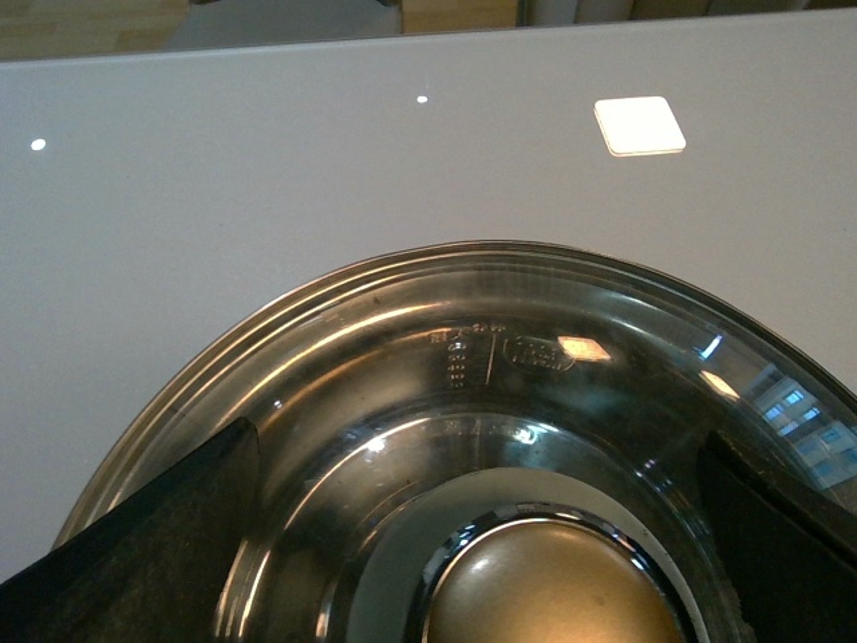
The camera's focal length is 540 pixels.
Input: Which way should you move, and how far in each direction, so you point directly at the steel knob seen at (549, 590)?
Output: 9 mm right / 3 mm down.
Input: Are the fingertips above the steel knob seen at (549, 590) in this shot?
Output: Yes.
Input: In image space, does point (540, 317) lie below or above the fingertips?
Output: Above.
